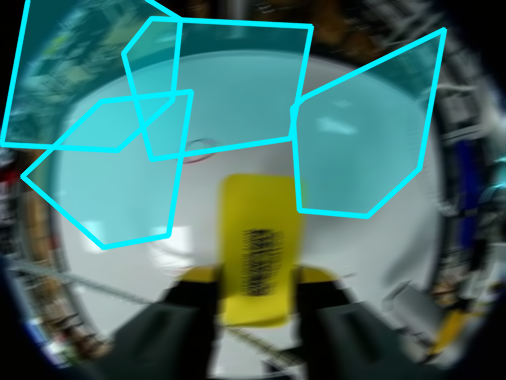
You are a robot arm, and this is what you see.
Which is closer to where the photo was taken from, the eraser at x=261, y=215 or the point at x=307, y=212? eraser at x=261, y=215
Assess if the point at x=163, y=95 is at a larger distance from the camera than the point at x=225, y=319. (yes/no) yes
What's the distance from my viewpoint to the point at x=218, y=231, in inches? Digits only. 6.9
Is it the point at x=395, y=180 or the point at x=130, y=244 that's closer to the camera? point at x=130, y=244
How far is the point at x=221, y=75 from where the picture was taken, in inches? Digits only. 7.1
